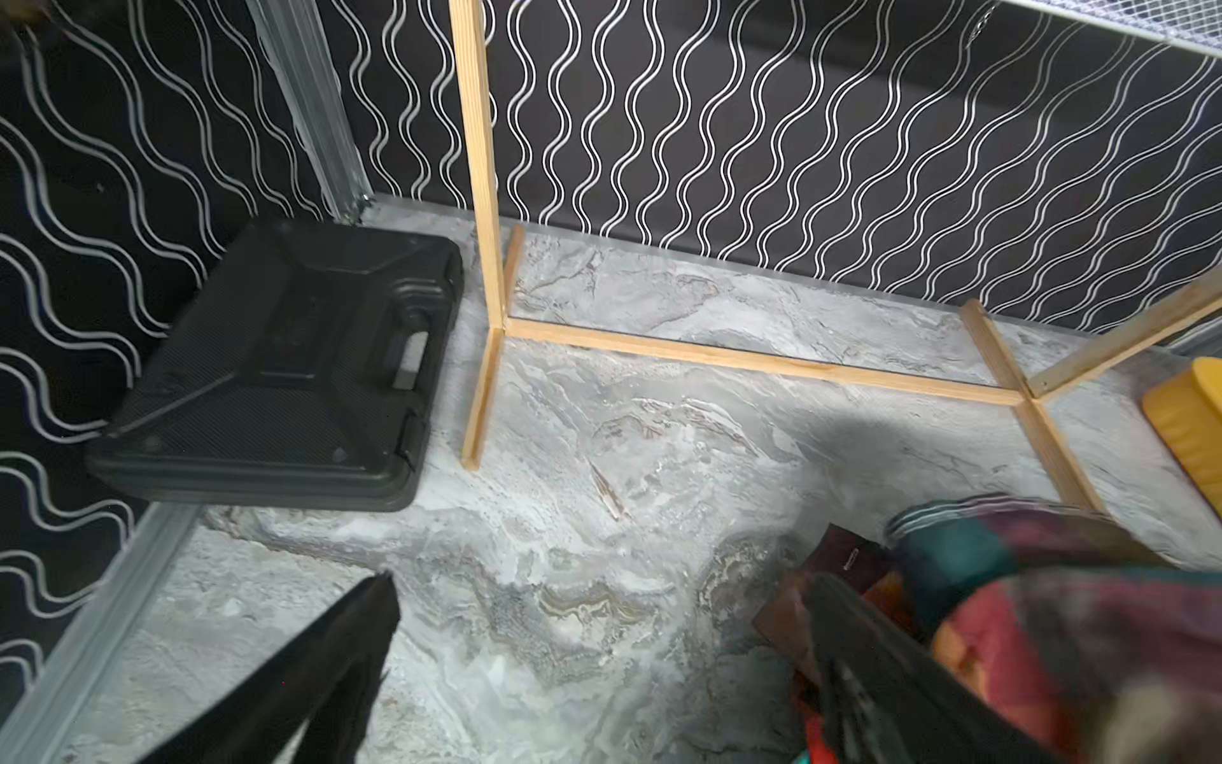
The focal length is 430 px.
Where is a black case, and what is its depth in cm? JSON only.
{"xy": [265, 415], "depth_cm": 28.6}
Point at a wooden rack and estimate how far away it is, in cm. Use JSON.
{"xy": [1020, 393], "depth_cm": 48.8}
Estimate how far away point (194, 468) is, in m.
0.266
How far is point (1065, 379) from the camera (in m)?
0.445
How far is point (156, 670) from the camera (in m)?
0.259
